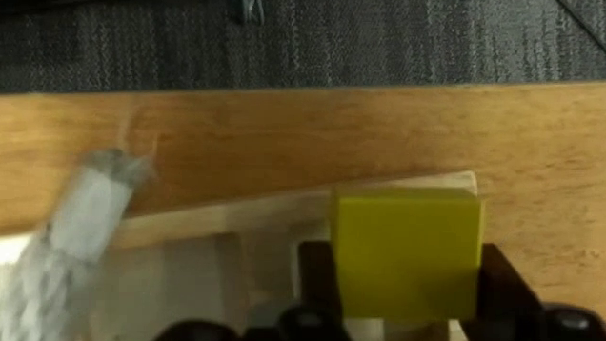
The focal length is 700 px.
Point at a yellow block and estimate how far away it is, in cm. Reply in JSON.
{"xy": [405, 230], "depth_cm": 15.0}
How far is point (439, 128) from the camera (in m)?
0.19
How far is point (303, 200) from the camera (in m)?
0.17
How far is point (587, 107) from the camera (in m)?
0.20
